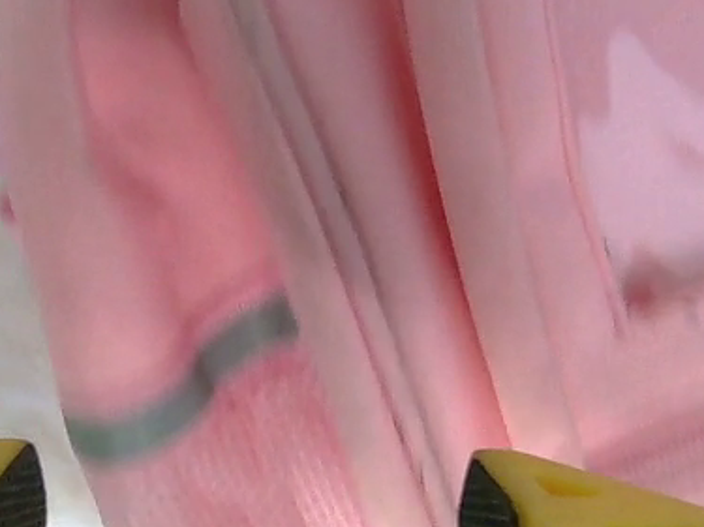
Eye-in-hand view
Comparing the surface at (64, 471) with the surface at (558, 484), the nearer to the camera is the surface at (558, 484).
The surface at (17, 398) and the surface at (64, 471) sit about 1.0 inches from each other.
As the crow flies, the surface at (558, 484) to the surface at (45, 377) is 6.0 inches.
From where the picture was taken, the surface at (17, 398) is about 7.6 inches away.
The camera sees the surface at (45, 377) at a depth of 7.7 inches.
